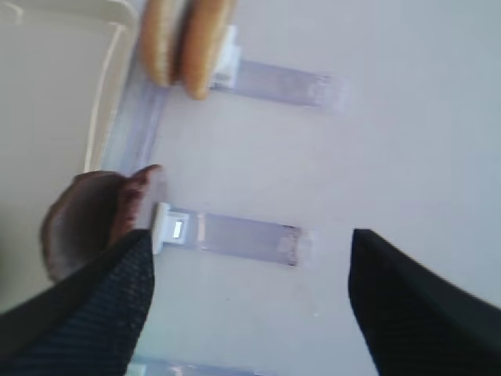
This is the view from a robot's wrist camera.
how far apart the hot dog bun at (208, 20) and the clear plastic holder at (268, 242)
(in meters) 0.189m
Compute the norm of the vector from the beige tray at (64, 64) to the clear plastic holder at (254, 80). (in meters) 0.177m
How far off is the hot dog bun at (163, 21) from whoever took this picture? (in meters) 0.258m
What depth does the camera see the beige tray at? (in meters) 0.357m
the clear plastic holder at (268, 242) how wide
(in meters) 0.034m
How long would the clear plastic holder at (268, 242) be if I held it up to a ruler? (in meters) 0.117m
